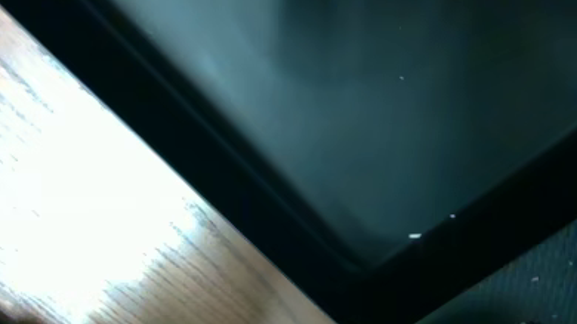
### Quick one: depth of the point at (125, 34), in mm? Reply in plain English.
The camera is 207 millimetres from the point at (125, 34).

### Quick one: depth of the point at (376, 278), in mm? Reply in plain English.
The camera is 250 millimetres from the point at (376, 278).

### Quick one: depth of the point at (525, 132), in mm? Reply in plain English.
The camera is 228 millimetres from the point at (525, 132).

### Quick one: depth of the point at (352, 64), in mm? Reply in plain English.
The camera is 215 millimetres from the point at (352, 64).

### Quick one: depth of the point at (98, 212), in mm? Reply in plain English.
The camera is 242 millimetres from the point at (98, 212).

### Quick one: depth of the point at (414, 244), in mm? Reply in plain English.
The camera is 247 millimetres from the point at (414, 244).

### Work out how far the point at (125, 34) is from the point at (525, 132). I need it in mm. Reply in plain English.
My estimate is 188 millimetres.

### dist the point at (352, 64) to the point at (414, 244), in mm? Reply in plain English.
99 millimetres

